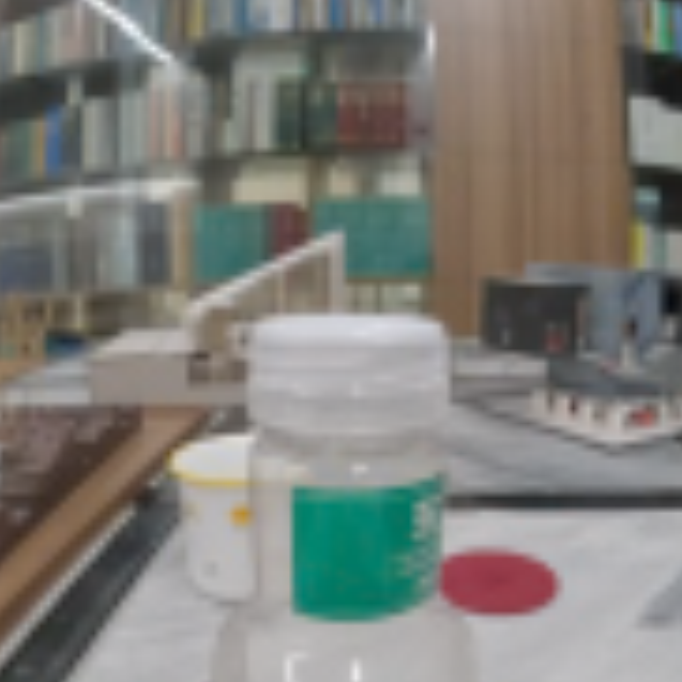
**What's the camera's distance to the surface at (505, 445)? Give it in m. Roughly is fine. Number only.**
0.73

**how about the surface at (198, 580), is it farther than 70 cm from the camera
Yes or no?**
No.

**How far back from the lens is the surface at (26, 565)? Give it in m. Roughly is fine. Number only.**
0.41

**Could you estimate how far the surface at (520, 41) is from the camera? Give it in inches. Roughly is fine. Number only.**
88

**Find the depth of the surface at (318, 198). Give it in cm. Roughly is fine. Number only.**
239

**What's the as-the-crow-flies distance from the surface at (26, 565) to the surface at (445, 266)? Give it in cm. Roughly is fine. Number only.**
207

